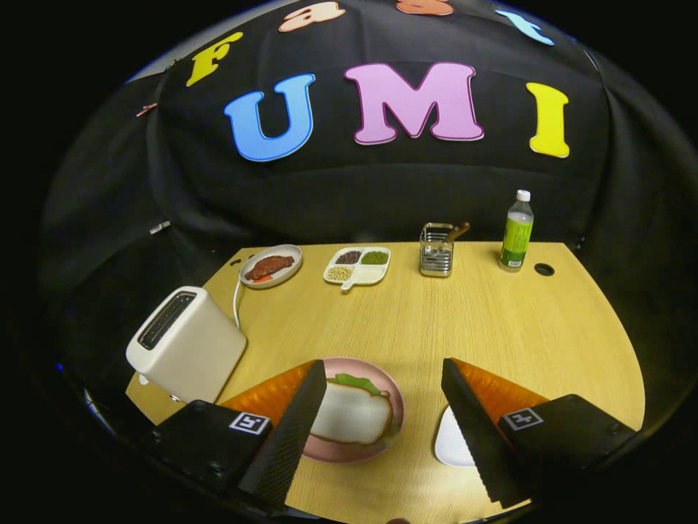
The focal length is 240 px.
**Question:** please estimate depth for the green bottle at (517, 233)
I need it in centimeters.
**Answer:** 40.5 centimeters

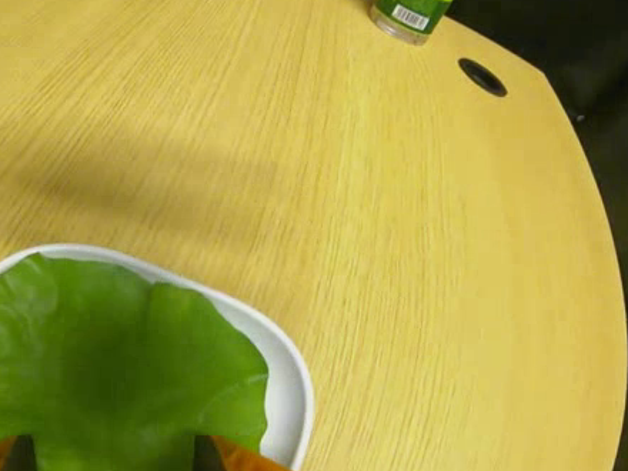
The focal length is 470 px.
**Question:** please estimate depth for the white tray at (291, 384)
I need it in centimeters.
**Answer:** 16.6 centimeters

